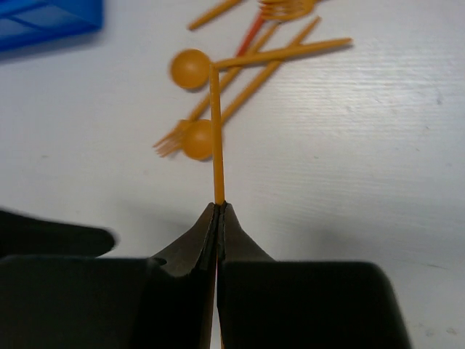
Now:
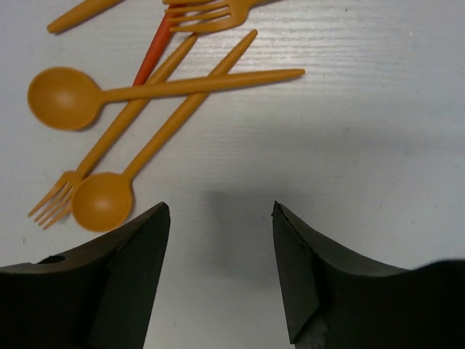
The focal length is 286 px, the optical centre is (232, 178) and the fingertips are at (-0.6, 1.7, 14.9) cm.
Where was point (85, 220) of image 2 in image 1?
[189, 152]
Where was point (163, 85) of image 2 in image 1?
[254, 55]
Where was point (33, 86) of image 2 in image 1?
[172, 60]
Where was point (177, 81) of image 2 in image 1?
[263, 52]
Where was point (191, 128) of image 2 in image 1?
[268, 87]
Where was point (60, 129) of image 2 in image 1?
[183, 87]
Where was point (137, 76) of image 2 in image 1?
[236, 51]
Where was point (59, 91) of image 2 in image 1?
[187, 64]
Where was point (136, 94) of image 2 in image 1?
[234, 62]
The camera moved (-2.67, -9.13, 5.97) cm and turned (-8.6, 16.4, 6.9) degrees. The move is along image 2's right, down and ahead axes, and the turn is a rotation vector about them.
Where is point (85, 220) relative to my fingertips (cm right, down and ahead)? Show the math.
Same point in image 1: (189, 152)
Lens distortion: small
Corrected for the turn = (189, 152) rotated by (8.6, -16.4, -6.9) degrees = (91, 114)
Disparity in y = 114 − 220 = -106 px
Pixels from centre = 114 − 178 = -64 px
Depth = (focal length × move down − pixels from centre × move ahead) / disparity = (286 × (-9.13) − (-64) × 5.97) / (-106) = (-2611.18 − (-382.08)) / (-106) = -2229.1 / (-106) = 21.0 cm
Right of the camera = (x − centre x) × depth / focal length = (85 − 232) × 21.0 / 286 = -10.8 cm
Down from the camera = (y − centre y) × depth / focal length = (220 − 178) × 21.0 / 286 = 3.1 cm
Offset = (right, down, depth) − fingertips = (-10.8, 3.1, 21.0) − (-0.6, 1.7, 14.9) = (-10.2, 1.4, 6.1) cm
Between the fingers? no
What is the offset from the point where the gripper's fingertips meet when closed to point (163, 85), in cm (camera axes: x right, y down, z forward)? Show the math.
Same point in image 1: (254, 55)
Lens distortion: small
Corrected for the turn = (254, 55) rotated by (8.6, -16.4, -6.9) degrees = (150, -1)
Disparity in y = -1 − 85 = -86 px
Pixels from centre = -1 − 178 = -179 px
Depth = (focal length × move down − pixels from centre × move ahead) / disparity = (286 × (-9.13) − (-179) × 5.97) / (-86) = (-2611.18 − (-1068.63)) / (-86) = -1542.55 / (-86) = 17.9 cm
Right of the camera = (x − centre x) × depth / focal length = (163 − 232) × 17.9 / 286 = -4.3 cm
Down from the camera = (y − centre y) × depth / focal length = (85 − 178) × 17.9 / 286 = -5.8 cm
Offset = (right, down, depth) − fingertips = (-4.3, -5.8, 17.9) − (-0.6, 1.7, 14.9) = (-3.7, -7.5, 3.0) cm
Between the fingers? no
